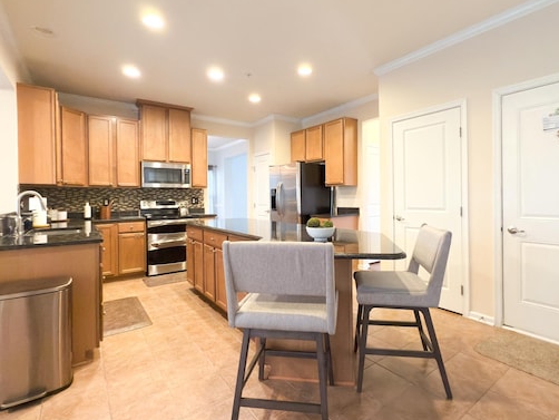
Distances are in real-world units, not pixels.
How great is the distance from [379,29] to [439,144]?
1248 millimetres

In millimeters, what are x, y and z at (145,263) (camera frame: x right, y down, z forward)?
(-1939, 768, 4414)

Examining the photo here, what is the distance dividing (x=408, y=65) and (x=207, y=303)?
3.45 meters

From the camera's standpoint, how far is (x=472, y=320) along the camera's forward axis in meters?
2.56

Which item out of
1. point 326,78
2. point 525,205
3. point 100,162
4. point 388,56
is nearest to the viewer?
point 525,205

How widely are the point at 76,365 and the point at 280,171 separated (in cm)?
379

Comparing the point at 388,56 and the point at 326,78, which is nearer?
the point at 388,56

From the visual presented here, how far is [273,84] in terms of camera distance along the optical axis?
386cm

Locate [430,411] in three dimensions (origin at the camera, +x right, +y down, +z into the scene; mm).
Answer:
(830, 1093, 1528)

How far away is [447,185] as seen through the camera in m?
2.72

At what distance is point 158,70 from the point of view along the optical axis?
347 centimetres

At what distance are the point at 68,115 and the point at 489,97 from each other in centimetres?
493

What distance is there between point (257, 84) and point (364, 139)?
1832mm

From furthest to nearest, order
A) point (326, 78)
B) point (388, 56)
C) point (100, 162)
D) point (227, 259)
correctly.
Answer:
point (100, 162) → point (326, 78) → point (388, 56) → point (227, 259)

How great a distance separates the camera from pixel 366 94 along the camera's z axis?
4164mm

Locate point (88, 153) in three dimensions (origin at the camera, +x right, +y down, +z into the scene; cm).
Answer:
(-265, -82, 423)

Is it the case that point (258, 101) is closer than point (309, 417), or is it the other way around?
point (309, 417)

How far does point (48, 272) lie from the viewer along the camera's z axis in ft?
6.87

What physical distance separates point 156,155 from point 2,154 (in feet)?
6.05

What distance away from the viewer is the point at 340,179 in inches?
176

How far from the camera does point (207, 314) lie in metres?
3.00

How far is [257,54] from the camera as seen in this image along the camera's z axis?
304cm
